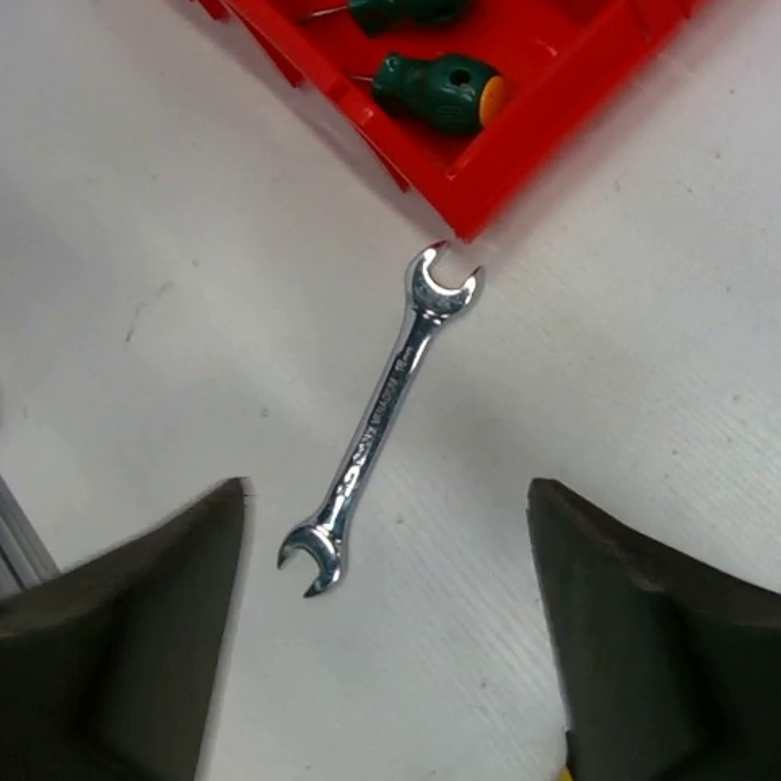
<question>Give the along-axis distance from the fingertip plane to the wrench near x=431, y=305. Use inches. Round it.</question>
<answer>The axial distance from the jaws to the wrench near x=431, y=305 is 6 inches.</answer>
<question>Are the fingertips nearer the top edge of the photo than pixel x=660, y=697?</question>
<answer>Yes.</answer>
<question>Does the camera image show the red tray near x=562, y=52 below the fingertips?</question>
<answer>No.</answer>
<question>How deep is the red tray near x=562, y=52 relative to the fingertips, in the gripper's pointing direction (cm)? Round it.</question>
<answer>Depth-wise, along the approach, the red tray near x=562, y=52 lies in front of the fingers by 17 centimeters.</answer>
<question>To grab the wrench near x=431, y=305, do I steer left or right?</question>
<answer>Relative to the end effector, the wrench near x=431, y=305 falls on the right.</answer>
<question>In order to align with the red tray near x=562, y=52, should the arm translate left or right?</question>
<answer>To bring the tool in line with the red tray near x=562, y=52, nudge it right.</answer>
